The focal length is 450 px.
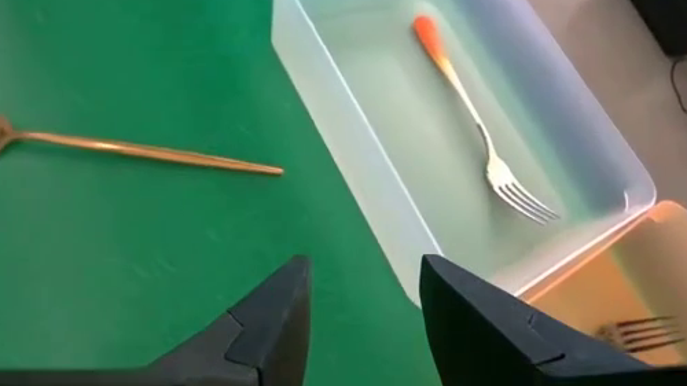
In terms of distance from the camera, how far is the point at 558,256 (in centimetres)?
28.1

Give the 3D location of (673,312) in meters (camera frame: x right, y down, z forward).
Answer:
(0.244, 0.089, 0.330)

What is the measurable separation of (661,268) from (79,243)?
1.281 ft

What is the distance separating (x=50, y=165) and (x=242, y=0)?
18.5 cm

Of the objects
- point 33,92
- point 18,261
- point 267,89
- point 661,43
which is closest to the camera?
point 18,261

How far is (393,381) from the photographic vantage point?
0.27 meters

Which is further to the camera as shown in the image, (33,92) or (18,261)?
(33,92)

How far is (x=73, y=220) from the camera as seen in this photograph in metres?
0.25

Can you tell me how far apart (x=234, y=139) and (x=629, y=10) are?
2.52m

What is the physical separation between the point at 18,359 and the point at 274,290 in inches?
8.19

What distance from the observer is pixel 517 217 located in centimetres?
34.6

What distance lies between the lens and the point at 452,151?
13.85 inches

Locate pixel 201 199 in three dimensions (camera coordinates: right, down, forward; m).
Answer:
(-0.088, 0.004, 0.275)

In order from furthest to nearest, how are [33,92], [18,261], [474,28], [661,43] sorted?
[661,43], [474,28], [33,92], [18,261]

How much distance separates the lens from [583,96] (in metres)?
0.33

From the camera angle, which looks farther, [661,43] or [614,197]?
[661,43]

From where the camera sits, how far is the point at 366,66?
1.177ft

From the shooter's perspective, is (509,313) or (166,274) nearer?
(509,313)

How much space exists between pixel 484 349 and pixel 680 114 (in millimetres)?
2407

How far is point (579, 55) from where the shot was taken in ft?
6.30

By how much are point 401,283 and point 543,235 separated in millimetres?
127

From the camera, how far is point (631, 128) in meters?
1.83

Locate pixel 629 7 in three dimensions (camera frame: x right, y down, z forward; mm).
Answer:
(1384, -895, 2192)
